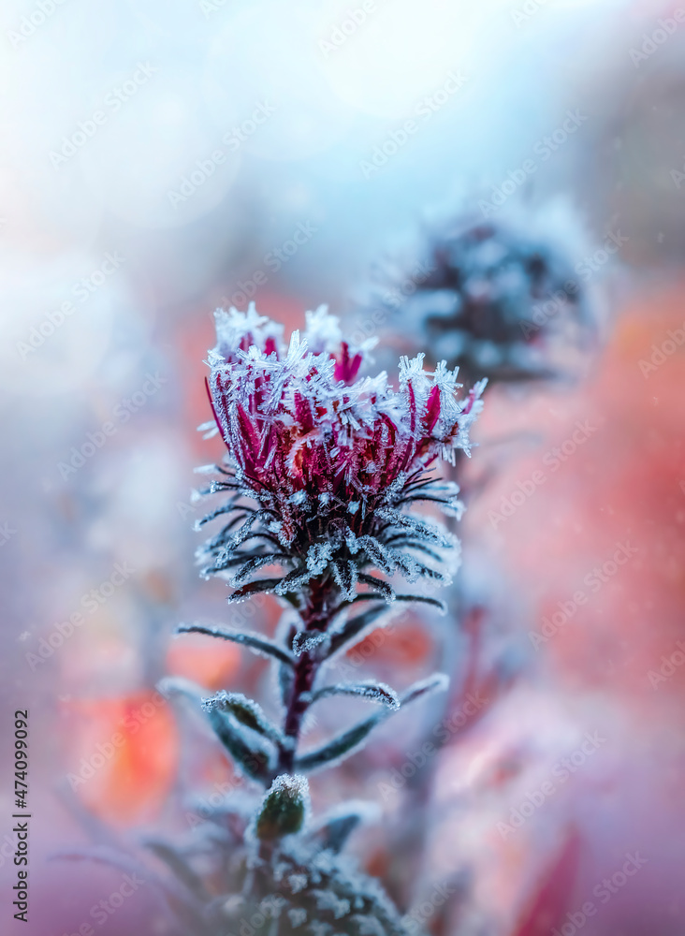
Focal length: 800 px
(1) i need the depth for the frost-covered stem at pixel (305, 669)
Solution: 0.064 m
